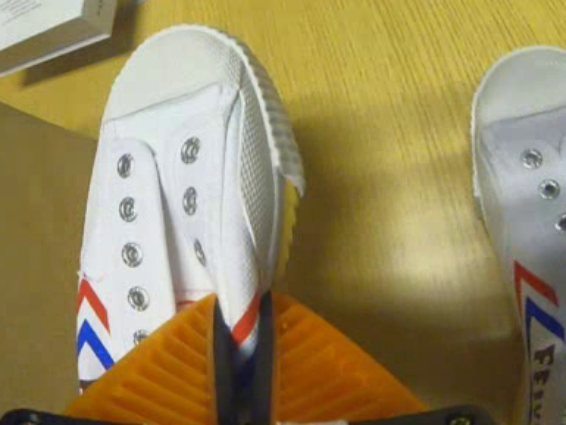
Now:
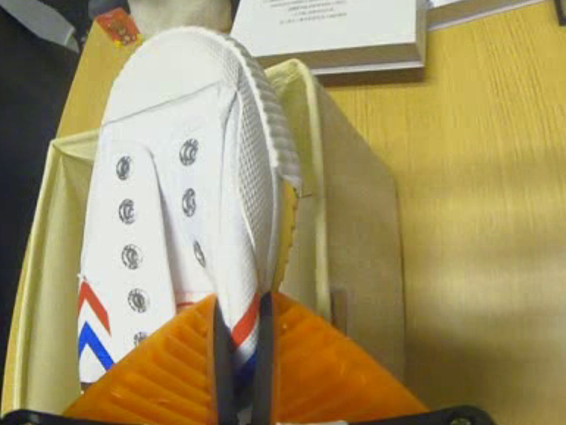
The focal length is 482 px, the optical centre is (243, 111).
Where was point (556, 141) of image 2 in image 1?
hidden
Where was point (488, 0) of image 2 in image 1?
out of view
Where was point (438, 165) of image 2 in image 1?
hidden
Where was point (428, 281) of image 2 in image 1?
hidden
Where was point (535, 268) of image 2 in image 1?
hidden
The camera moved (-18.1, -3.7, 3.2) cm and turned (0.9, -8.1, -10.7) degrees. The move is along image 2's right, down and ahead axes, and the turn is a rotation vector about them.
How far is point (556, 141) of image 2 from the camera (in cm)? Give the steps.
In image 1: hidden, so can't triangulate
Estimated depth: about 30.3 cm
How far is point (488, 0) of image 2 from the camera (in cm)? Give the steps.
In image 1: out of view, so can't triangulate
Estimated depth: about 36.4 cm
